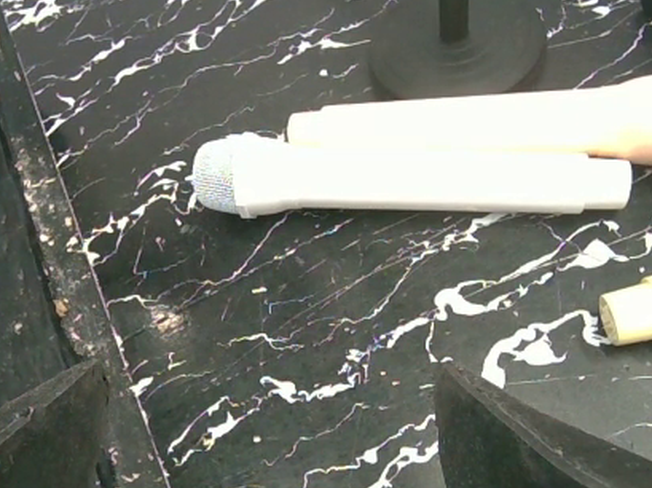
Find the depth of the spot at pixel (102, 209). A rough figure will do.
0.41 m
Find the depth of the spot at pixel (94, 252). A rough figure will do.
0.40 m
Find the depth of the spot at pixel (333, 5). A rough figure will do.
0.46 m
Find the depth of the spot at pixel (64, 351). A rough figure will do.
0.37 m
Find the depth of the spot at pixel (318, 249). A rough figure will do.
0.37 m
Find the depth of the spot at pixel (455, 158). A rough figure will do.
0.35 m
